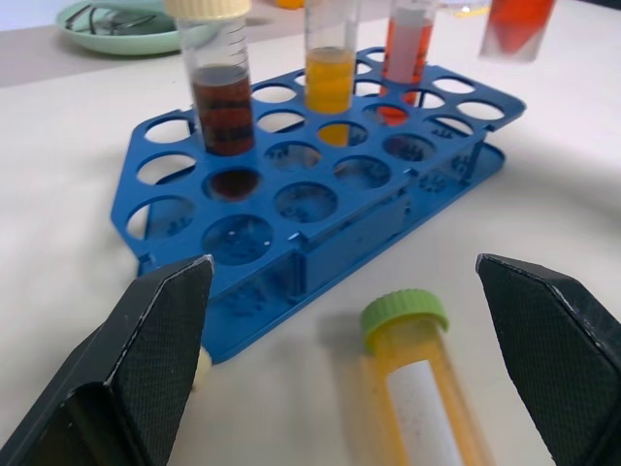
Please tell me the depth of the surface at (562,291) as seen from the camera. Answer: 0.072 m
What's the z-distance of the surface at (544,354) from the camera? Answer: 0.073 m
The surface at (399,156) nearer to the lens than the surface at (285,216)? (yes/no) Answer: no
